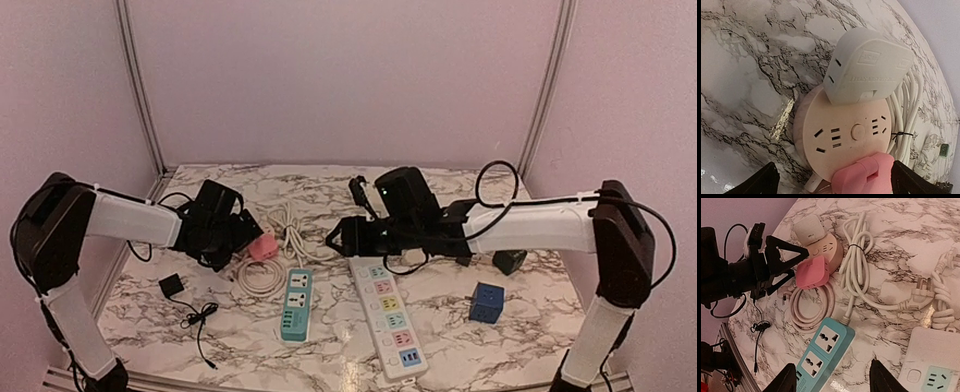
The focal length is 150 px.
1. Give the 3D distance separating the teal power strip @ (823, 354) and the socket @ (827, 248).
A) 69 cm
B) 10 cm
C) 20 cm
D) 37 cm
C
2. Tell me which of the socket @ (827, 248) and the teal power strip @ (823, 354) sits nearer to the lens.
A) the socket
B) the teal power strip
B
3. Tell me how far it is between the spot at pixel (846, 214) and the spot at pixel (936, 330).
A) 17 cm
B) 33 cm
B
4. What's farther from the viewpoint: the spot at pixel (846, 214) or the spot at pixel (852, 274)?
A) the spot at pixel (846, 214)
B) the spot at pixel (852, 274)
A
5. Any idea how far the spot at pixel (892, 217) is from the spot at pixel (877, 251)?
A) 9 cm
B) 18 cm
A
